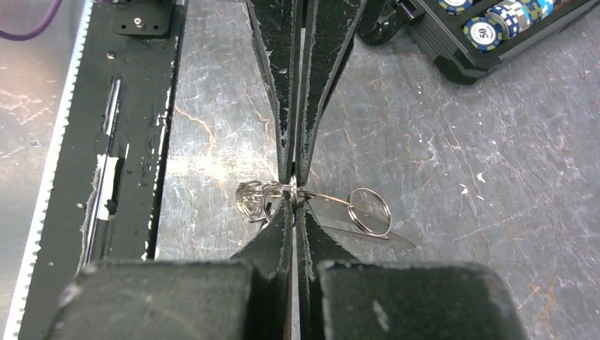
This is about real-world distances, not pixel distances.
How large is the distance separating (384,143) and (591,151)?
233 mm

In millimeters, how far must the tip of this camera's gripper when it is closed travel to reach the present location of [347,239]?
186

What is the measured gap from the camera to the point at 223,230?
1.056 ft

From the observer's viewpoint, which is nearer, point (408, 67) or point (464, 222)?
point (464, 222)

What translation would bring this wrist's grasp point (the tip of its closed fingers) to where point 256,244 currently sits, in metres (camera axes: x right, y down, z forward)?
(-0.011, 0.005, -0.058)

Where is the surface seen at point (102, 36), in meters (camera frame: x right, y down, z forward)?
(-0.244, -0.167, 0.378)

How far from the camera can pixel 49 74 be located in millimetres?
365

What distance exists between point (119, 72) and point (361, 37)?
0.294m

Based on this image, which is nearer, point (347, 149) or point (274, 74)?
point (274, 74)

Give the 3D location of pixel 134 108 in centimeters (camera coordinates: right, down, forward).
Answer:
(-19.1, -7.4, 35.5)

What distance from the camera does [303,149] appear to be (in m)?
0.126

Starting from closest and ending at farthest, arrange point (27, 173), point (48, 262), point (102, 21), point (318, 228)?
point (318, 228) → point (48, 262) → point (27, 173) → point (102, 21)

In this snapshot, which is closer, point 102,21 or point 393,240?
point 393,240

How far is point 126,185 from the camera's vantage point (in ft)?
1.094

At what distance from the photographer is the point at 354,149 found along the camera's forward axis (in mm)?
343

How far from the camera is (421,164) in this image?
1.111 feet

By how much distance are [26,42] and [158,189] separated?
0.855ft

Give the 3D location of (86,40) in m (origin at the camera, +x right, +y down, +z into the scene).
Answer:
(-0.263, -0.162, 0.376)

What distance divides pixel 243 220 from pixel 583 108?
41.2cm

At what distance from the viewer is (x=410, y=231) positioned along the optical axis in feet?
1.052

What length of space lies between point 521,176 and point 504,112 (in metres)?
0.076

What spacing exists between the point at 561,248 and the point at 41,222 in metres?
0.549

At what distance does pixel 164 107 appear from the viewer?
14.05 inches

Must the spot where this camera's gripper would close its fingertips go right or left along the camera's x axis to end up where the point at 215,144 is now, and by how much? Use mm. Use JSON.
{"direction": "left", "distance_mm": 92}

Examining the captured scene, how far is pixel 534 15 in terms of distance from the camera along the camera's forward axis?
0.312m

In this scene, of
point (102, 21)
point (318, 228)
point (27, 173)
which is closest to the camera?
point (318, 228)

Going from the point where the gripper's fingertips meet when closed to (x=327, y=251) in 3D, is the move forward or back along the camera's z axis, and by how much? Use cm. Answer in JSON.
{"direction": "back", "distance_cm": 6.5}
